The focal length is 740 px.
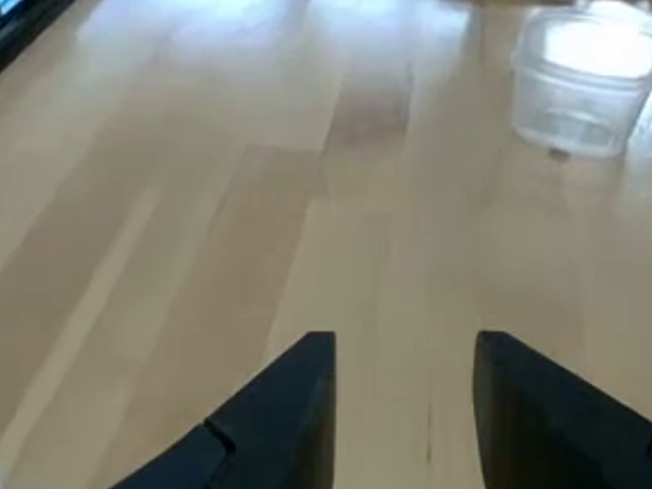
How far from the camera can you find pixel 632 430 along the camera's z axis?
0.241ft

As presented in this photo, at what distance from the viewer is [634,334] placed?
0.338 meters

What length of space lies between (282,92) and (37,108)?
6.39 inches

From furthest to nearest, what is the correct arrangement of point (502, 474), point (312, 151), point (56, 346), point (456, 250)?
1. point (312, 151)
2. point (456, 250)
3. point (56, 346)
4. point (502, 474)

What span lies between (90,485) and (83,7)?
450 mm

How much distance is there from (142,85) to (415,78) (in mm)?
189

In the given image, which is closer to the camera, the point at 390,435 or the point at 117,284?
the point at 390,435

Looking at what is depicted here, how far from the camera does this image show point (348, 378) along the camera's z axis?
1.044 ft

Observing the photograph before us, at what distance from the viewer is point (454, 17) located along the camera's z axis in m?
0.595

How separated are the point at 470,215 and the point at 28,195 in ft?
0.806

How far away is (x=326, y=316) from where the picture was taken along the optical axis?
0.345 meters

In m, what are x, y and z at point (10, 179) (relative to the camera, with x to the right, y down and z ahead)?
(-0.183, -0.038, 0.425)

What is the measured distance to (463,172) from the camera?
0.431 metres

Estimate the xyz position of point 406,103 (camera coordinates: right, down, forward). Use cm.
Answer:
(5.3, -9.3, 49.0)

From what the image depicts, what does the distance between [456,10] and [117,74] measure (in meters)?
0.278

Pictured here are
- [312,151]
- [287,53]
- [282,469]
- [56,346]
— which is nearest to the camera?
[282,469]

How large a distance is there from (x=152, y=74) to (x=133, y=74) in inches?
0.51

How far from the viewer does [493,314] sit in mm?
347

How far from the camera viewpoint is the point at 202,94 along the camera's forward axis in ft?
1.639

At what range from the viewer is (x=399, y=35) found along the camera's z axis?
569 mm

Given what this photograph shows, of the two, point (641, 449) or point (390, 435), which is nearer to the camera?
point (641, 449)

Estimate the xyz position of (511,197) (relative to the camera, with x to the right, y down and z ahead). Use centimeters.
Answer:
(10.3, -2.6, 41.4)

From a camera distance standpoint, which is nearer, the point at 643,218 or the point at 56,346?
the point at 56,346
